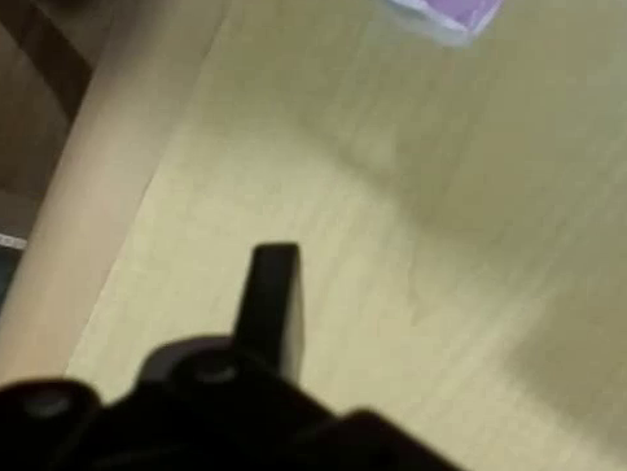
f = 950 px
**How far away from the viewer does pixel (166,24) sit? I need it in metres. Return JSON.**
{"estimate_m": 0.271}

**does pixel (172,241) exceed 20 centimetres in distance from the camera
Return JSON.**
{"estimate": true}

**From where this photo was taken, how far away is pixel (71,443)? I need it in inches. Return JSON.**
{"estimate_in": 4.1}

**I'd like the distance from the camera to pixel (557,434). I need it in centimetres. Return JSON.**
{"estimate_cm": 36.1}

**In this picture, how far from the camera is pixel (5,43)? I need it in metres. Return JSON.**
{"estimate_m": 1.095}

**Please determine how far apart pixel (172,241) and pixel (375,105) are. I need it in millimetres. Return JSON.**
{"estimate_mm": 79}

